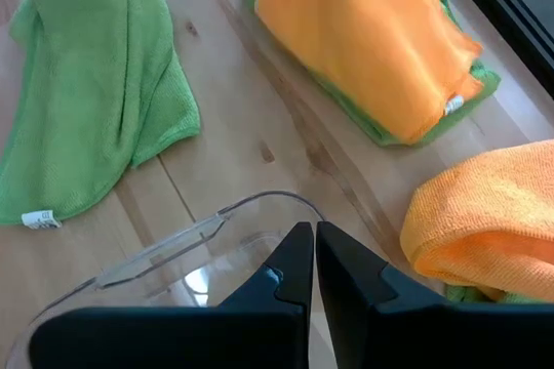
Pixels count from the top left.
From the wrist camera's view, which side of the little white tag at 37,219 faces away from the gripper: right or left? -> left
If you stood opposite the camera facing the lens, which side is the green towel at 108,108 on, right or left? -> right
